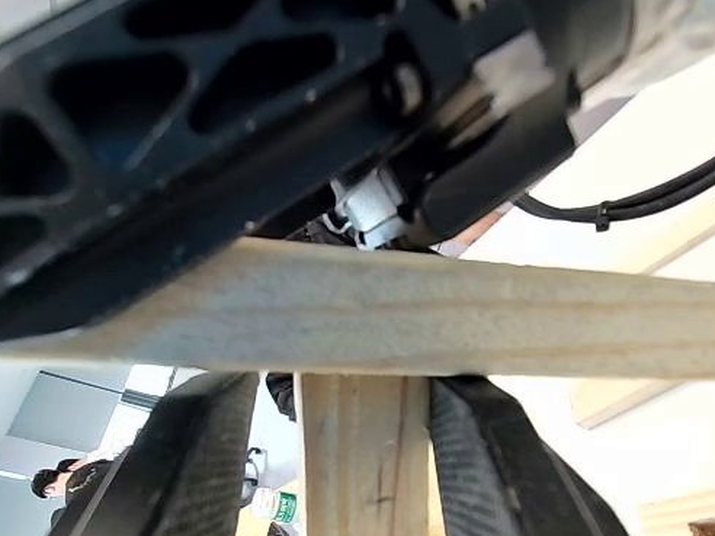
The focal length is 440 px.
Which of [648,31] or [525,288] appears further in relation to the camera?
[648,31]

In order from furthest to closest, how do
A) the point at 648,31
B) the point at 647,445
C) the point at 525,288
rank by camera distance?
the point at 647,445 > the point at 648,31 > the point at 525,288

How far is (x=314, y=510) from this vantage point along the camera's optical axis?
0.298ft

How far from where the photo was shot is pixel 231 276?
70mm

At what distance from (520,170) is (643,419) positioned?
34.7 cm

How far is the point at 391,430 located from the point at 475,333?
2.7 cm

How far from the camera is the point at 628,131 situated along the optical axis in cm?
49.6

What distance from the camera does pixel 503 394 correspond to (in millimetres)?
74

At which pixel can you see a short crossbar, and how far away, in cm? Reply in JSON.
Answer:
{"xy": [361, 532], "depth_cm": 9.4}

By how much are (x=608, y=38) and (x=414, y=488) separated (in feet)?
0.343

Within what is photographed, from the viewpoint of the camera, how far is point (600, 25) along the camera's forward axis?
0.101 meters

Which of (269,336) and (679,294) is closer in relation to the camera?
(269,336)

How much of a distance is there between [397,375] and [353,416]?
0.012 m

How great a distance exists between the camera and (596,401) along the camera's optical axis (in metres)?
0.375

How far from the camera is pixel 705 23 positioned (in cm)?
12.1

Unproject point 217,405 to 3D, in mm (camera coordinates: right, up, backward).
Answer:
(-23, -23, -69)

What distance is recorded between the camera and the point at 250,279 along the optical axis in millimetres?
70

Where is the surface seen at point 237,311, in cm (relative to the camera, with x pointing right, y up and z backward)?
(-1.9, -0.7, -7.0)
